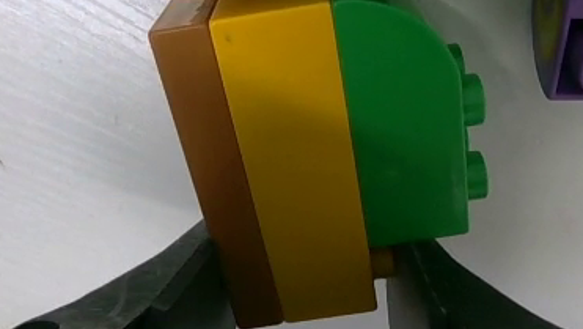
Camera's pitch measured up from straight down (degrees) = 32
